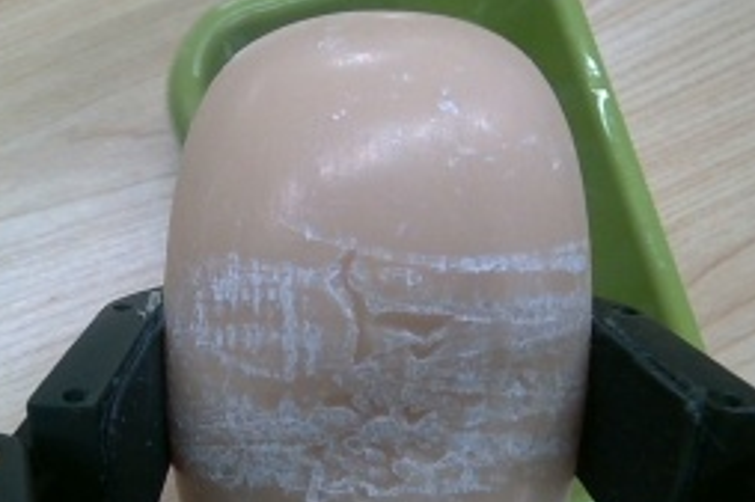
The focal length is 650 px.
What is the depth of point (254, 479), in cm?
7.4
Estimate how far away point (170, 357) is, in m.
0.08
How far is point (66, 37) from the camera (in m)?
0.16
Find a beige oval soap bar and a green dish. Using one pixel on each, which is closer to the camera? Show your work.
Beige oval soap bar: at (376, 277), depth: about 6.7 cm
Green dish: at (640, 286), depth: about 14.6 cm
Compare the depths: 6.7 < 14.6
Answer: beige oval soap bar
